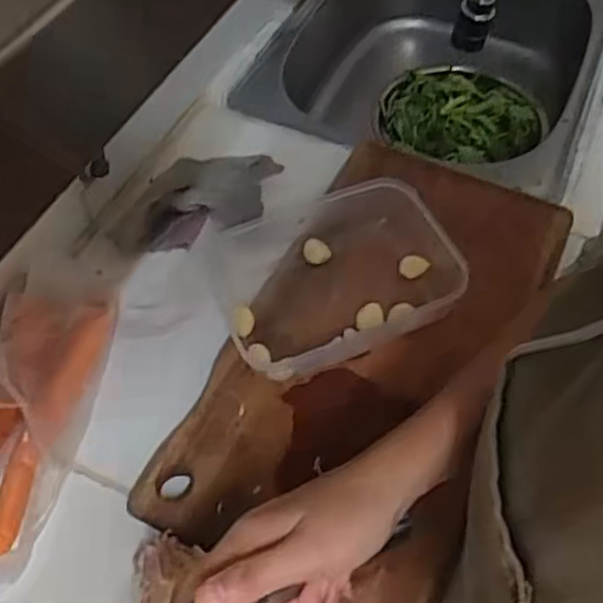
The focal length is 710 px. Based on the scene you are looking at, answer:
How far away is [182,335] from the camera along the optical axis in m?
0.643

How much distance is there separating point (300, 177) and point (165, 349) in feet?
0.747

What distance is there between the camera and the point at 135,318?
648 mm

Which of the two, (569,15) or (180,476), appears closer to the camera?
(180,476)

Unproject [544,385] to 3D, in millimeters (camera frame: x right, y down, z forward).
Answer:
(108, 38, 315)

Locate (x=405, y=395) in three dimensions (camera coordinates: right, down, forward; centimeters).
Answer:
(8.3, 7.4, 56.7)

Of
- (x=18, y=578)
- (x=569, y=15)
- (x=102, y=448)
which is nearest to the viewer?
(x=18, y=578)

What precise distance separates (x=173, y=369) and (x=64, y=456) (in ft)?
0.393

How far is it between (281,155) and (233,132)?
0.178 ft

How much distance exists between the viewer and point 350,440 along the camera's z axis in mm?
553

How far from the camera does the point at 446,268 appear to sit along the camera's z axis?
628mm

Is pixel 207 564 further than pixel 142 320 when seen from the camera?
No

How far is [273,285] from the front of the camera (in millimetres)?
621

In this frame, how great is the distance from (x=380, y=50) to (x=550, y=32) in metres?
0.261

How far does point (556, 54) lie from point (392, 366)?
651 mm

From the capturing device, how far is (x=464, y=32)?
80.5 cm

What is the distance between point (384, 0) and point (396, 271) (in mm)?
640

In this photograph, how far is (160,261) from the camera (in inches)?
26.55

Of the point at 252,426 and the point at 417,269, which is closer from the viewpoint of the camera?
the point at 252,426

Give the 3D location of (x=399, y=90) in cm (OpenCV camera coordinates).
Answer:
(13.0, -27.9, 92.6)

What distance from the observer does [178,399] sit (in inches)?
25.22

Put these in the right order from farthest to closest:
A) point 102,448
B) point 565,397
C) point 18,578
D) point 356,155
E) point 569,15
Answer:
point 569,15 → point 356,155 → point 102,448 → point 18,578 → point 565,397

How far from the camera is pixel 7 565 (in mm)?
521
